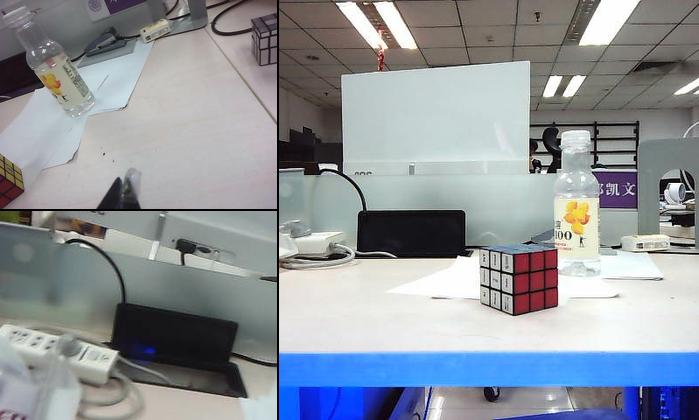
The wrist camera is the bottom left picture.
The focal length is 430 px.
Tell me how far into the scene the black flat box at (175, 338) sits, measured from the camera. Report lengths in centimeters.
Approximately 79.4 centimeters

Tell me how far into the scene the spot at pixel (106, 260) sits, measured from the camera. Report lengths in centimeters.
Approximately 78.2 centimeters

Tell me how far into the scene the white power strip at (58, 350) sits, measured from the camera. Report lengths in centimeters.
Approximately 67.2 centimeters

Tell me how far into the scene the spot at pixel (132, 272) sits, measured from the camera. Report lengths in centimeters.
Approximately 79.1 centimeters

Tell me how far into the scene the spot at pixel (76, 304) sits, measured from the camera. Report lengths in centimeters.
Approximately 82.7 centimeters

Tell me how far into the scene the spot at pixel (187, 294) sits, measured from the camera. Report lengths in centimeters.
Approximately 80.8 centimeters

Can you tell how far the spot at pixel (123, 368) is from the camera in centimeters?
Approximately 74.6 centimeters

